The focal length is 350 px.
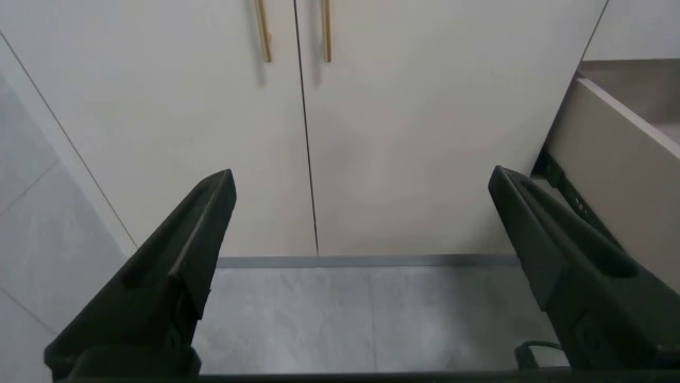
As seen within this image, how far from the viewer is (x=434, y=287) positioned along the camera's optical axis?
30.52 inches

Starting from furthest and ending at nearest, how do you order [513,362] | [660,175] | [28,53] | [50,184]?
1. [513,362]
2. [50,184]
3. [28,53]
4. [660,175]

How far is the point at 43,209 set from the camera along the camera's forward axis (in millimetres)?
503

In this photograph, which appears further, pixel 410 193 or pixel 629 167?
pixel 410 193

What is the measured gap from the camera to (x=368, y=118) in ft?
1.634

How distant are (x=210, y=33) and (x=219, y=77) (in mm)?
54

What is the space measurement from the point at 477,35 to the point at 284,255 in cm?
51.3

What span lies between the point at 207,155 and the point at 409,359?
0.524 m

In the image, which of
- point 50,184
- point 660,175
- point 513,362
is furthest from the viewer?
point 513,362

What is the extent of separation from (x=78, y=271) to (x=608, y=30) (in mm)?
843

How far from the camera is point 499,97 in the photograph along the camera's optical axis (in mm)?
477

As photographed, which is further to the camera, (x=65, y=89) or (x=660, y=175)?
(x=65, y=89)

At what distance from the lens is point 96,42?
41.6 centimetres

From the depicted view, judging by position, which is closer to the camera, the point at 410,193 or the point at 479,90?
the point at 479,90

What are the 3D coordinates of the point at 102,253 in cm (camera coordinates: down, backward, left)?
(10.5, -62.6, 42.6)

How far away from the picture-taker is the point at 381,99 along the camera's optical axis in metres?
0.477

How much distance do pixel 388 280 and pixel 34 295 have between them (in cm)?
62.9

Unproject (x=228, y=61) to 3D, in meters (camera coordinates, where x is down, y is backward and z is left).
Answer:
(-0.170, -0.437, 0.137)

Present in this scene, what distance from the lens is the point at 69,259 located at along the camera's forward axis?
553mm

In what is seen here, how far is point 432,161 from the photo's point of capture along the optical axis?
0.551 m

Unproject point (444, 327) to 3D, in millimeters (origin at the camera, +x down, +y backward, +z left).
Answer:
(269, -708, -220)

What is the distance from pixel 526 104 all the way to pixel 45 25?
617 mm

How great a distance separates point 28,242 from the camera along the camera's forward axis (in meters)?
0.481
